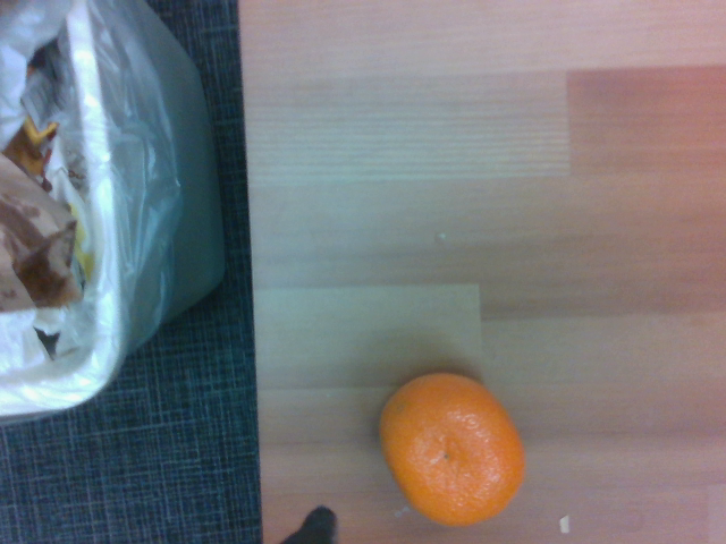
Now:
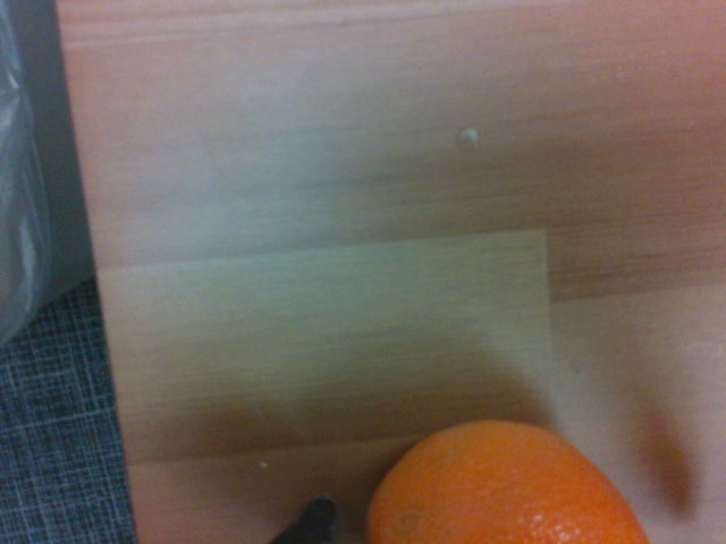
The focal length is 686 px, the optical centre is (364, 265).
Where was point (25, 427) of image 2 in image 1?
[104, 432]
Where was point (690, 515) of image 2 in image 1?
[552, 441]
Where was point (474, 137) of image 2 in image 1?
[444, 237]
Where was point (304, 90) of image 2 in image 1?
[361, 209]
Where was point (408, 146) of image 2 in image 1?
[411, 239]
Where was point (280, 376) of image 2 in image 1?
[340, 351]
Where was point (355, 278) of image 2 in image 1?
[381, 303]
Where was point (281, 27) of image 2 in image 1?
[352, 180]
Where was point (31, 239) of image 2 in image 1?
[166, 277]
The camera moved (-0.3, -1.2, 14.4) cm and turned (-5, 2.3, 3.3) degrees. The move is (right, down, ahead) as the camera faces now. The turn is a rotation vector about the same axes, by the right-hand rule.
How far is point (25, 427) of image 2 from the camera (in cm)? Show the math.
In image 1: (104, 432)
Lens distortion: small
Without the rotation = (104, 432) rotated by (5, -2.3, -3.3) degrees = (85, 387)
Shift in x = 85 − 25 = 60 px
Pixels from centre = 85 − 364 = -279 px
Depth = (focal length × move right − pixels from centre × move ahead) / shift = (686 × (-0.3) − (-279) × 14.4) / 60 = (-205.8 − (-4017.6)) / 60 = 3811.8 / 60 = 63.5 cm
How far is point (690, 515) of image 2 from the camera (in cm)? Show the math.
In image 1: (552, 441)
Lens distortion: small
Without the rotation = (552, 441) rotated by (5, -2.3, -3.3) degrees = (528, 367)
Shift in x = 528 − 690 = -162 px
Pixels from centre = 528 − 364 = 164 px
Depth = (focal length × move right − pixels from centre × move ahead) / shift = (686 × (-0.3) − 164 × 14.4) / (-162) = (-205.8 − 2361.6) / (-162) = -2567.4 / (-162) = 15.8 cm
